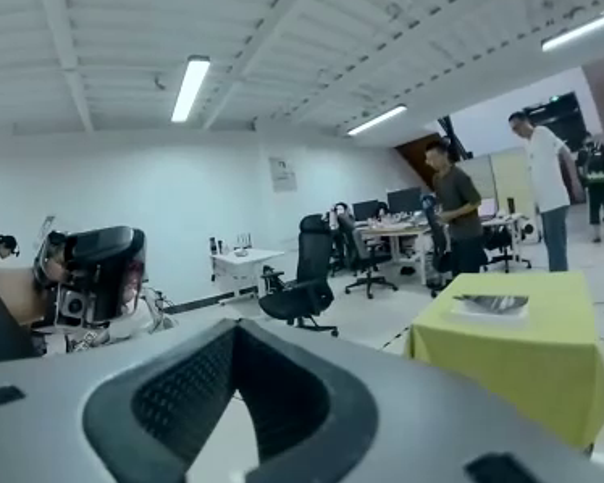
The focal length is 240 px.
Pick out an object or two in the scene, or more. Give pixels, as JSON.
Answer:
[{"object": "book", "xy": [493, 304]}, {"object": "cloth", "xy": [530, 372]}]

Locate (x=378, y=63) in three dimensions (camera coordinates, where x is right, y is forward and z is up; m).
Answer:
(1.050, 2.551, 2.080)

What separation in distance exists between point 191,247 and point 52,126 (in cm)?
274.5

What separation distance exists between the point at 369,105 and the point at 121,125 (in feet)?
13.811

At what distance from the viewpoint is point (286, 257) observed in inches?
161.02

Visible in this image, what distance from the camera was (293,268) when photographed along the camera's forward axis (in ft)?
13.616

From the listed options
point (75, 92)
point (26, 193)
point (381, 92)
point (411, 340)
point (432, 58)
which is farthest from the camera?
point (381, 92)

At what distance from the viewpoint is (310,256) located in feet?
7.596

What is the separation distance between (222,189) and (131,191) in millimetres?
1347

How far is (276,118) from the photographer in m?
4.026

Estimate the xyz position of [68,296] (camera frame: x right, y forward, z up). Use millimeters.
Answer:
(-234, 179, -68)

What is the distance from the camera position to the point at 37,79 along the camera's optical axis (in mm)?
1177

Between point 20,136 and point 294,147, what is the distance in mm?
4508

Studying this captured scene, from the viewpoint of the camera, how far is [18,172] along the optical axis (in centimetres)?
175.4

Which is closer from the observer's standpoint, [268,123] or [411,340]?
[411,340]

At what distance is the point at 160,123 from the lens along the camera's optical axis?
2.906 m

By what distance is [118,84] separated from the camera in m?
1.857

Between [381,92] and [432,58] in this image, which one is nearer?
[432,58]
